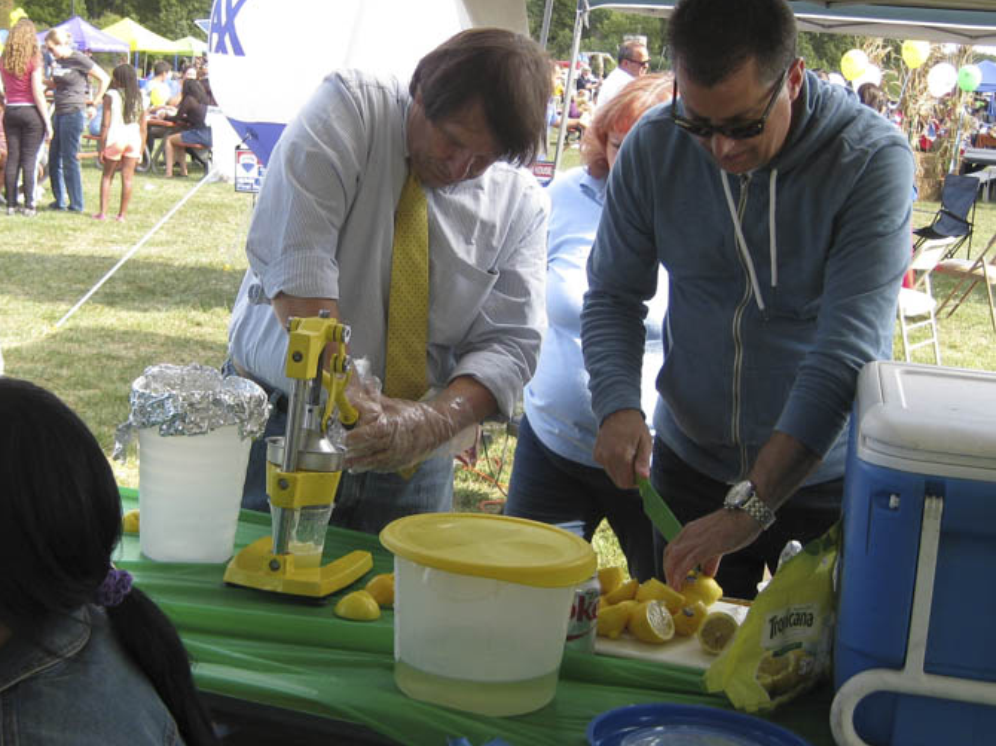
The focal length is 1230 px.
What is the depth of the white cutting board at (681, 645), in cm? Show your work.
Endpoints: (594, 652), (747, 608)
True size ≈ 23.3 cm
Size in the image = √((747 - 594)² + (652 - 608)²) = 159 px
Depth = focal length · true size / size in the image = 1230 · 23.3 / 159 = 180.2 cm
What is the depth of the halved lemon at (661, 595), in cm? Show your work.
Endpoints: (638, 588), (685, 603)
True size ≈ 7.8 cm
Size in the image = √((685 - 638)² + (603 - 588)²) = 49 px
Depth = focal length · true size / size in the image = 1230 · 7.8 / 49 = 195.8 cm
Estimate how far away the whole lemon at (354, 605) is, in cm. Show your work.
Endpoints: (333, 608), (380, 608)
True size ≈ 6.9 cm
Size in the image = 380 - 333 = 47 px
Depth = focal length · true size / size in the image = 1230 · 6.9 / 47 = 180.6 cm
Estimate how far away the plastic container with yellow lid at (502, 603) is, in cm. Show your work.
Endpoints: (393, 573), (595, 573)
True size ≈ 24.8 cm
Size in the image = 595 - 393 = 202 px
Depth = focal length · true size / size in the image = 1230 · 24.8 / 202 = 151.0 cm
